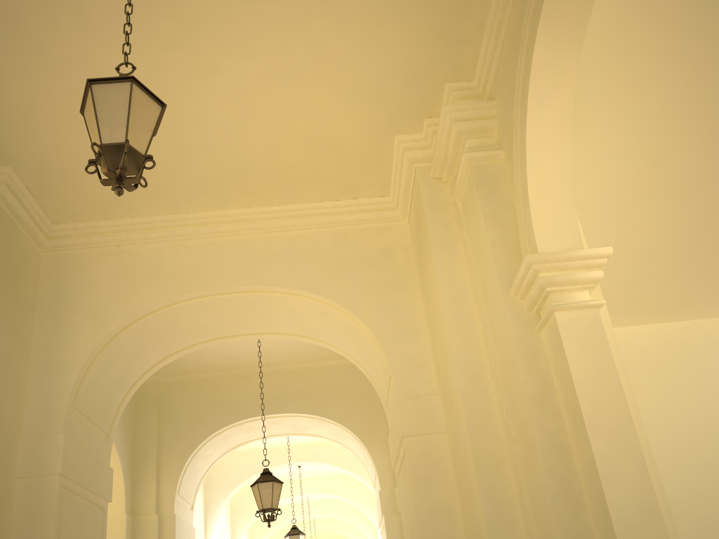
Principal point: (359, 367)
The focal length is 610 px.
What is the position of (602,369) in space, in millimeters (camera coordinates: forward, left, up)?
(4571, -1803, -15)

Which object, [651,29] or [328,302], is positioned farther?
[328,302]

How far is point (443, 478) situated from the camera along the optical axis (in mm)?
6374

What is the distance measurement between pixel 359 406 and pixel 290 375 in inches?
57.5

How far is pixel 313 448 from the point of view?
16532mm

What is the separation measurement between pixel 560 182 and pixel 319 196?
3.29 meters

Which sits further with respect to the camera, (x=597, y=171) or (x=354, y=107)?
(x=597, y=171)

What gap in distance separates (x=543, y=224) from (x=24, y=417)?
5584mm

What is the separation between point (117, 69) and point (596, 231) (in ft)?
23.6

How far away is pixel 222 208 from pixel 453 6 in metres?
3.45

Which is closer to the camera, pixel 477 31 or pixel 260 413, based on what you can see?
pixel 477 31

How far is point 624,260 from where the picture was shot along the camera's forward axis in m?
9.84

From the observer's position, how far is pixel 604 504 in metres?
4.22

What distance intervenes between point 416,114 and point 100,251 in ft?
13.3

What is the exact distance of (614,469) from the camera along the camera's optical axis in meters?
4.27

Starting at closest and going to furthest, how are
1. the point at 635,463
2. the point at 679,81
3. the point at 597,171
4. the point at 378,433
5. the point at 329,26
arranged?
the point at 635,463
the point at 329,26
the point at 679,81
the point at 597,171
the point at 378,433

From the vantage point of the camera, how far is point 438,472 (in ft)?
21.0

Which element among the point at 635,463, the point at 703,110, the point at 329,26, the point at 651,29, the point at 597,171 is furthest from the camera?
the point at 597,171

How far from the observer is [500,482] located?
17.5 ft

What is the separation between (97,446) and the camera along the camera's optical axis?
24.4ft

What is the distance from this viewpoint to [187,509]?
11.6 meters

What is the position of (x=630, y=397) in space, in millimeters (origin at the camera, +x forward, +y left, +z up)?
(4861, -2140, -237)

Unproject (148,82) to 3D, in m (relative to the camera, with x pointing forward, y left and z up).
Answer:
(5.70, 1.96, 2.65)
